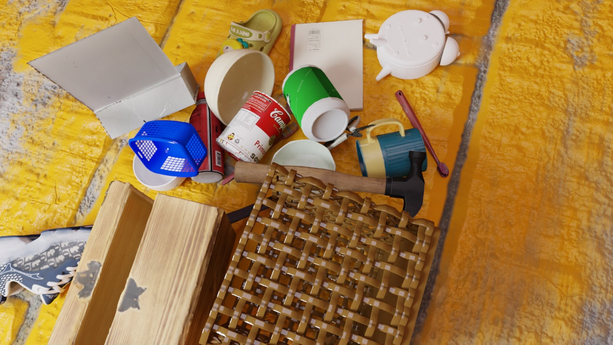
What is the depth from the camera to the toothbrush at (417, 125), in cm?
80.3
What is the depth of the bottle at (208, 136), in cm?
84.2
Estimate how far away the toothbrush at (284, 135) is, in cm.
83.9
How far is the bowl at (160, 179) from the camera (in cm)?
83.9
